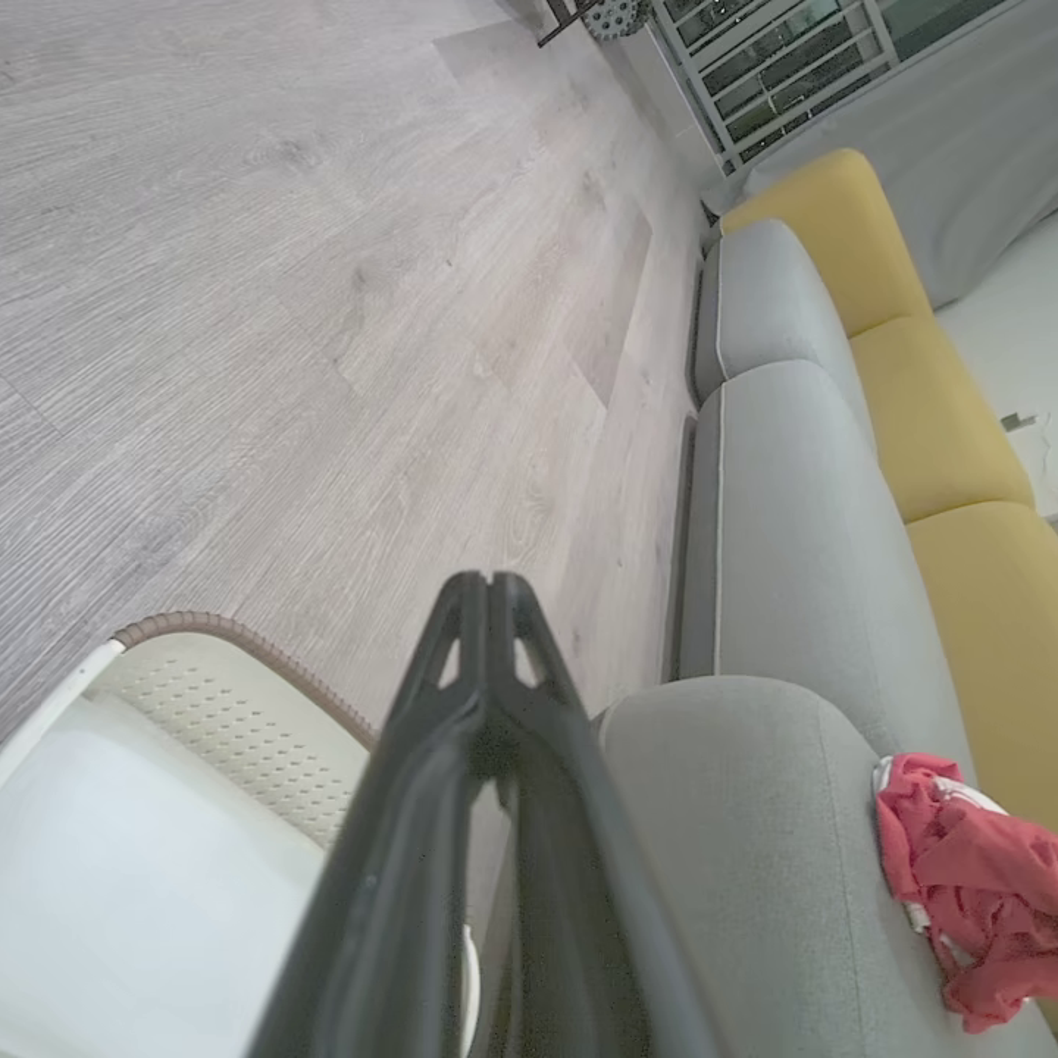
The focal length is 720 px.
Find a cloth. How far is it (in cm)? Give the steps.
Position in the image: (1004, 894)
Edge pixels: (938, 757), (1050, 996)
Size in pixels = sqrt((1050 - 938)^2 + (996 - 757)^2) = 264 px
Actual size: about 20.7 cm
Distance from the camera = focal length * actual size / size in pixels = 720 * 20.7 / 264 = 56.5 cm
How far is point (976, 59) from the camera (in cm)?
306.2
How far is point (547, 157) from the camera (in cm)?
174.9
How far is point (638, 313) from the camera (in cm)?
190.5
